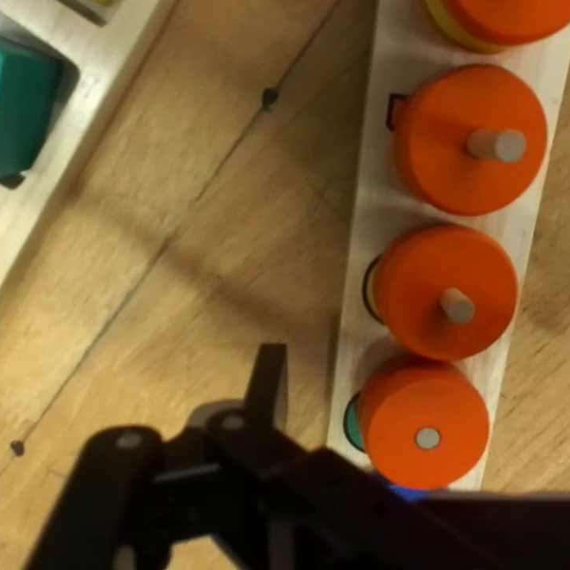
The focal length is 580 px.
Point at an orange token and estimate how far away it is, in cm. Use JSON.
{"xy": [472, 125], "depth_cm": 14.1}
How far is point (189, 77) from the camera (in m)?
0.167
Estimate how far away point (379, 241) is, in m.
0.169
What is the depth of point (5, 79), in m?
0.135
